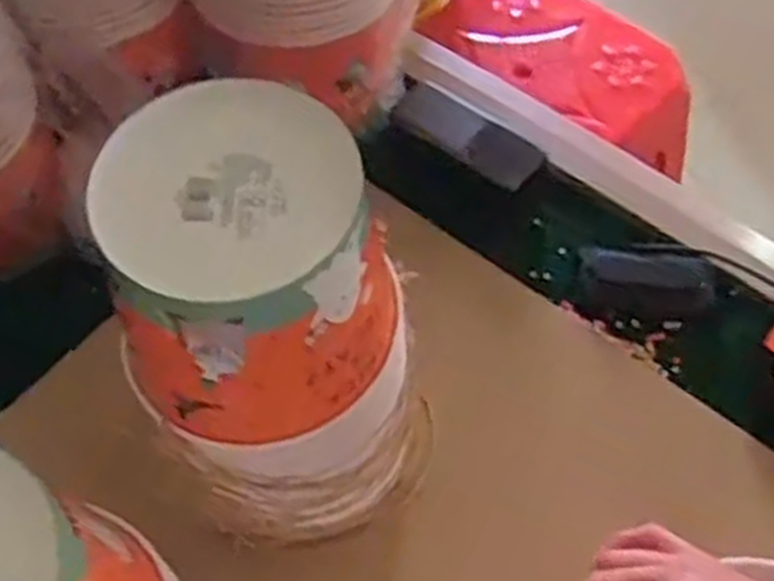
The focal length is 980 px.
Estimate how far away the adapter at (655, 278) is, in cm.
75.3
